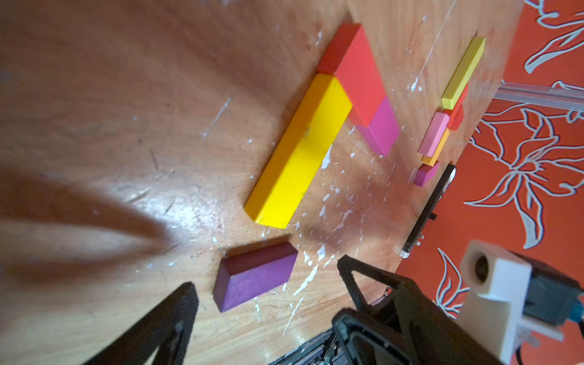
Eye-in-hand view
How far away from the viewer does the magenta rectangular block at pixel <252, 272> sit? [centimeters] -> 13.2 centimeters
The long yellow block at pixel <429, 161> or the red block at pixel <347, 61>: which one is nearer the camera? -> the red block
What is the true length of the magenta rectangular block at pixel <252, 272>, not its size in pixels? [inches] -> 2.5 inches
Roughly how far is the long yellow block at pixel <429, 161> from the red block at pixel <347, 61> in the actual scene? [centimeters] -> 30.3 centimeters
